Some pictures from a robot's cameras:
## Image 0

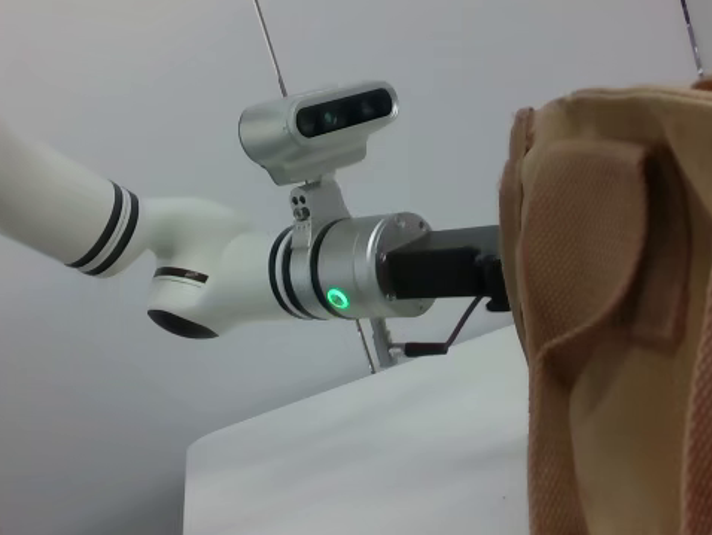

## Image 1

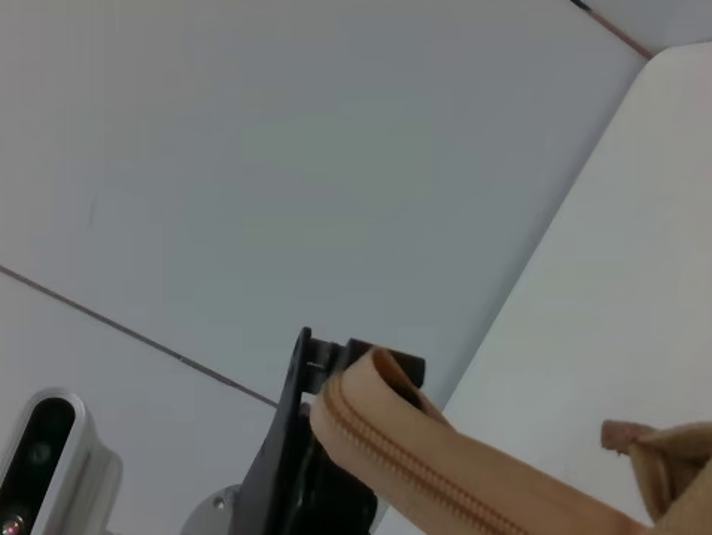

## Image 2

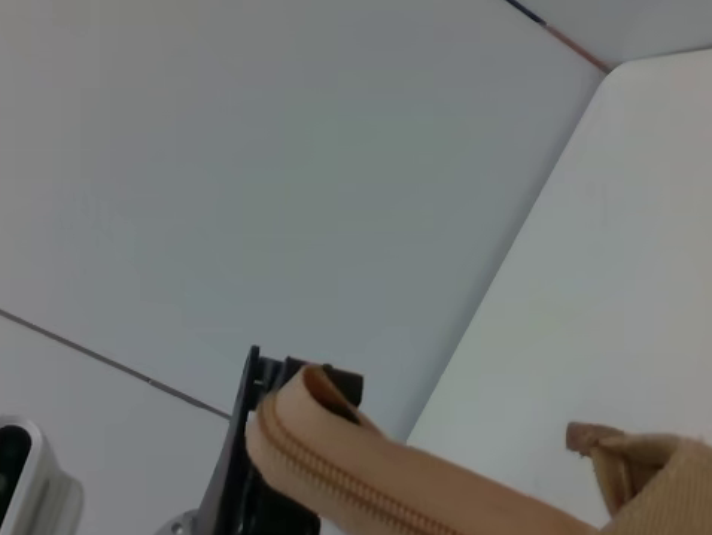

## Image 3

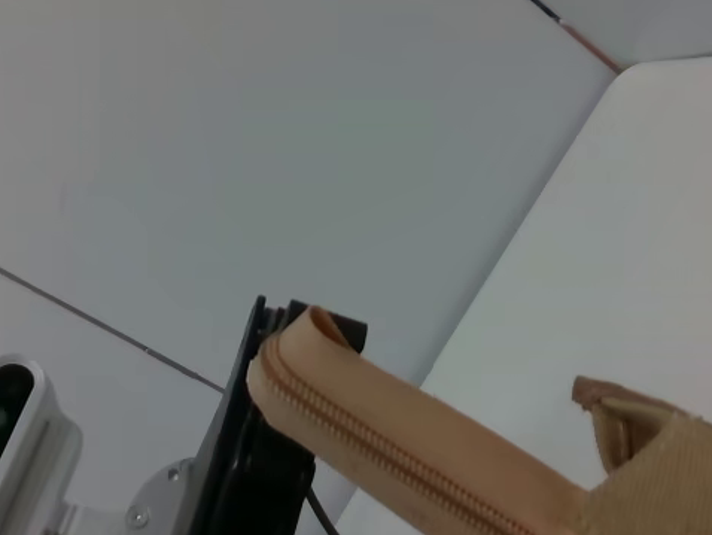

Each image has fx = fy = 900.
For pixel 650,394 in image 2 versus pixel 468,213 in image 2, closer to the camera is pixel 650,394 in image 2.
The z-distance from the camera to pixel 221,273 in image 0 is 57.6 cm.
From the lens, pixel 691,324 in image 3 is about 51.5 cm away.
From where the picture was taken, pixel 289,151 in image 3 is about 70.2 cm away.
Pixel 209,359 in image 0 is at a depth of 85.4 cm.
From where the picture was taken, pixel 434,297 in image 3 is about 76.0 cm away.
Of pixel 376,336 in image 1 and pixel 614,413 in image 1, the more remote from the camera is pixel 376,336 in image 1.
